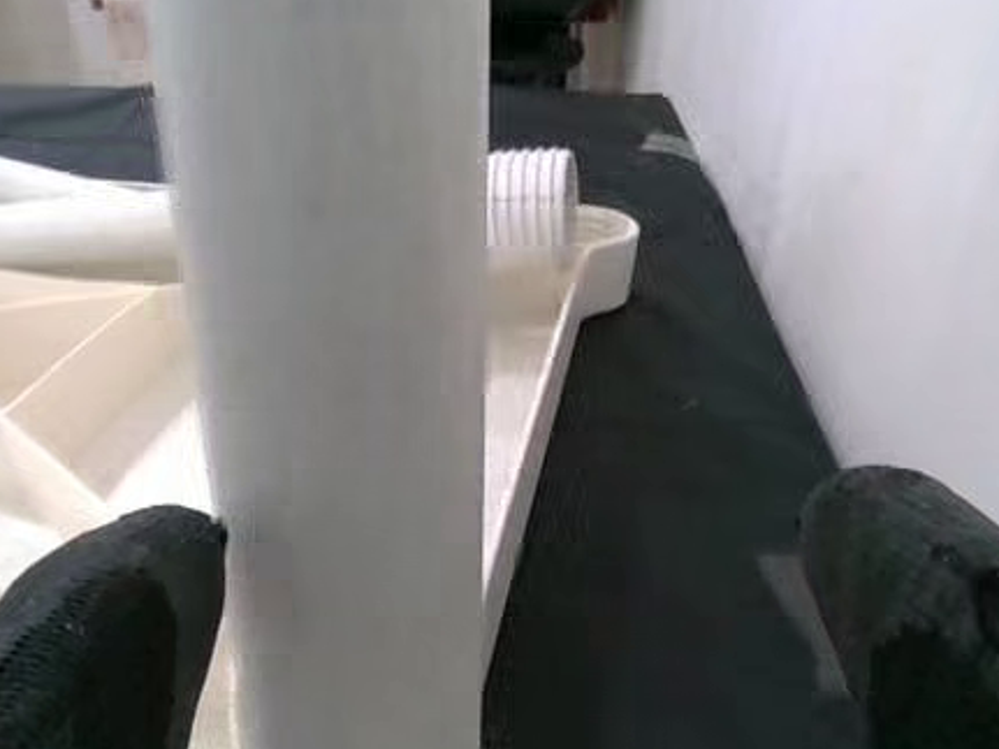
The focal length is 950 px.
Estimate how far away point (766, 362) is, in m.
0.435
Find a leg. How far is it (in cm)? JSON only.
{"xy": [337, 339], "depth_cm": 9.0}
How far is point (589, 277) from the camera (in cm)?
43.7
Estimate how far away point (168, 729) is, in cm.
8.2
